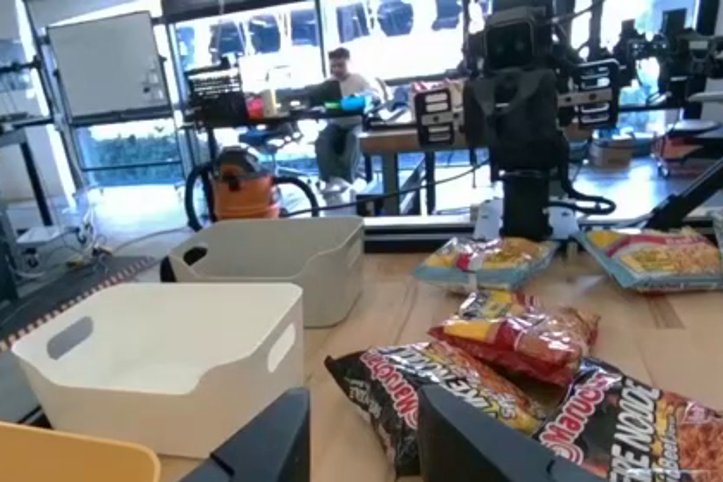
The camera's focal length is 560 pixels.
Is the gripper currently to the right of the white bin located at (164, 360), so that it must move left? Yes.
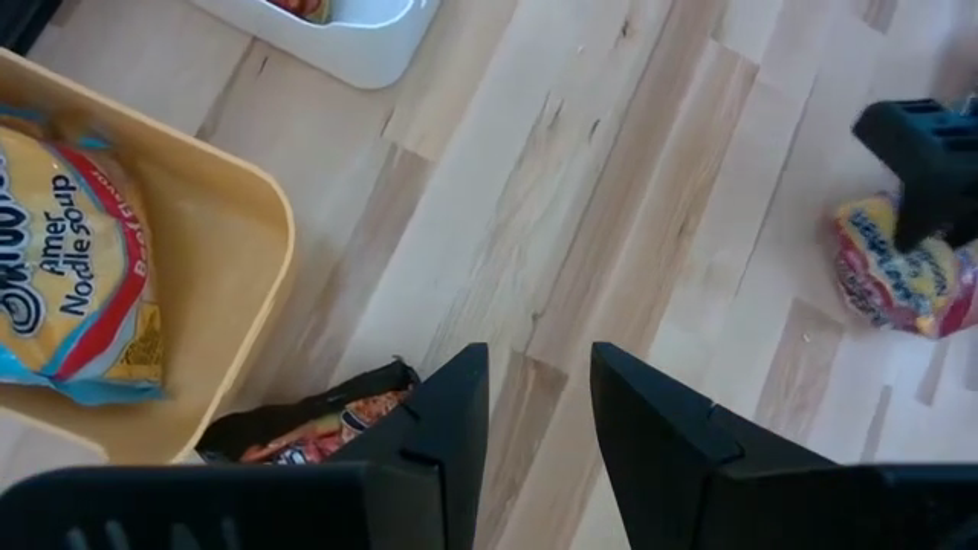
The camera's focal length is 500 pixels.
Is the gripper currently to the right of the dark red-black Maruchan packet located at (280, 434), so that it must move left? Yes.
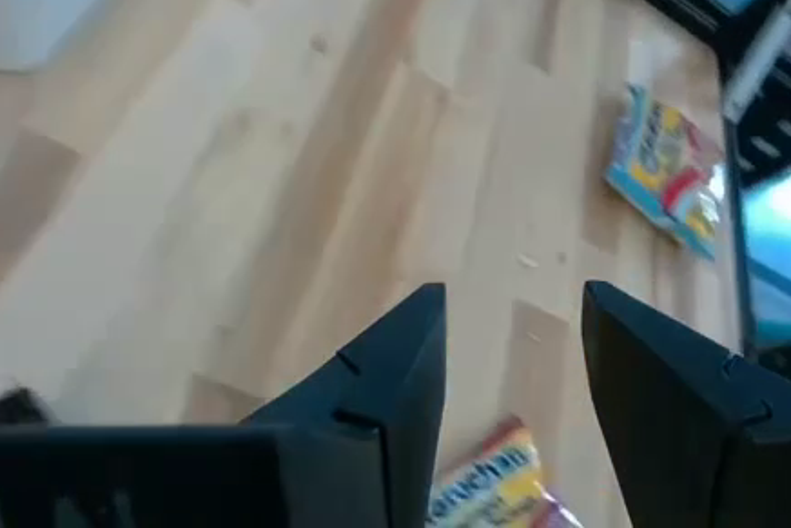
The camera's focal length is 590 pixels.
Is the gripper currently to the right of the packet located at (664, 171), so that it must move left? No.
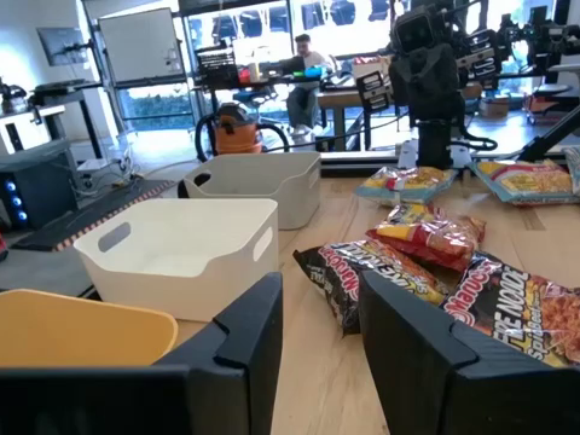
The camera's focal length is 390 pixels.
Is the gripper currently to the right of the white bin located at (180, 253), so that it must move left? Yes.
